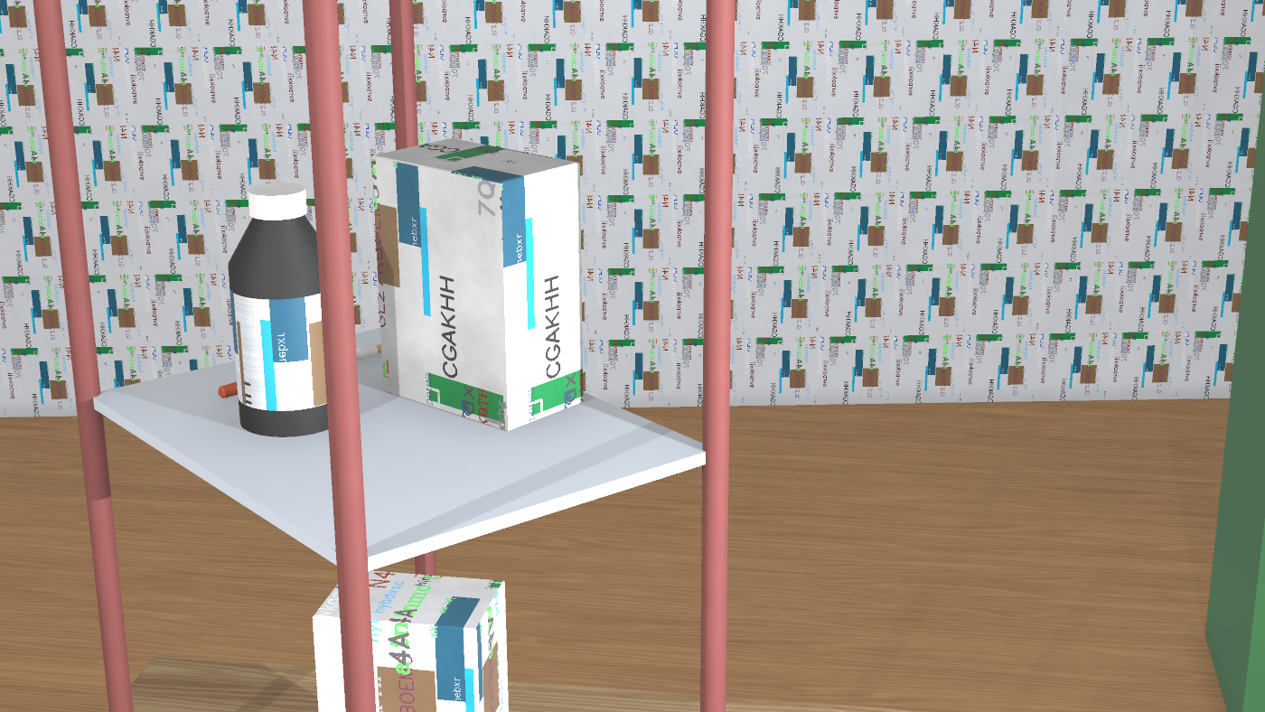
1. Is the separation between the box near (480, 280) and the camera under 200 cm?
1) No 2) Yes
2) Yes
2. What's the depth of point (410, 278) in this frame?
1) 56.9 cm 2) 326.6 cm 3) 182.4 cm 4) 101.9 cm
4) 101.9 cm
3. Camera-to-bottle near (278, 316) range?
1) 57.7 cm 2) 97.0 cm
2) 97.0 cm
